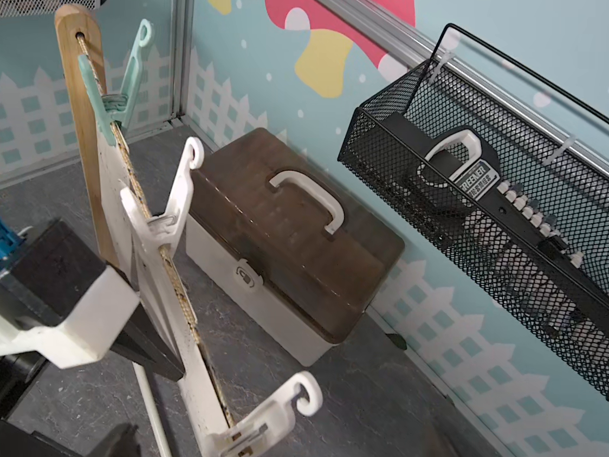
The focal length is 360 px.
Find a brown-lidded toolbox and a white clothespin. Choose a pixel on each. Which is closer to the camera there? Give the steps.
Brown-lidded toolbox: pixel (299, 253), depth ≈ 49.9 cm
White clothespin: pixel (248, 448), depth ≈ 14.6 cm
Compare the depths: 14.6 < 49.9
Answer: white clothespin
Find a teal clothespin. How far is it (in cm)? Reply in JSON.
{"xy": [111, 104], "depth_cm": 22.3}
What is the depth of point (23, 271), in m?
0.128
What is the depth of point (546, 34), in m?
0.407
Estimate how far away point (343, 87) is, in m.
0.611
